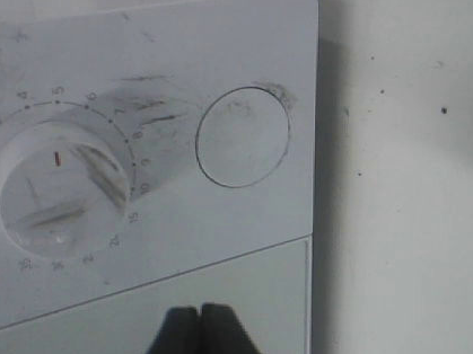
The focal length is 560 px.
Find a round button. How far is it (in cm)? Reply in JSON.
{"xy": [244, 136], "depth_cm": 19.0}
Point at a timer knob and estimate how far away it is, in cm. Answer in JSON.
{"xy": [58, 194], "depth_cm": 15.5}
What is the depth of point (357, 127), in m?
0.208
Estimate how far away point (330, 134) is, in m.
0.225
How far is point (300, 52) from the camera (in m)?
0.187
